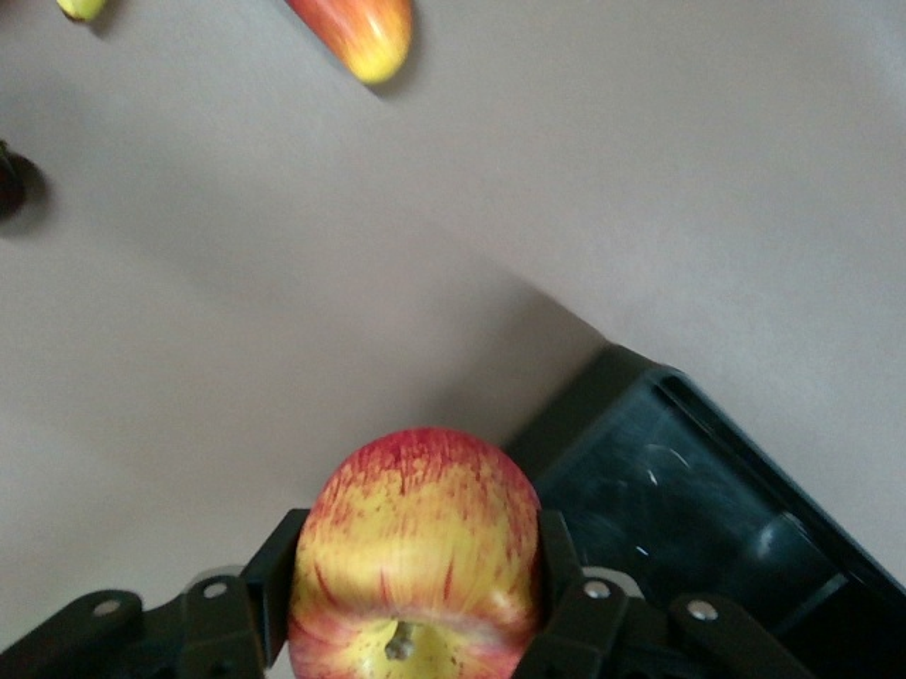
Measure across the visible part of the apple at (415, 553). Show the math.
True size ≈ 5.9 cm
Endpoints: (296, 553), (538, 553)
Apparent size = 538 − 296 = 242 px
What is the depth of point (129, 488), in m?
0.456
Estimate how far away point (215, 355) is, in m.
0.425
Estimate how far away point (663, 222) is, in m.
0.402
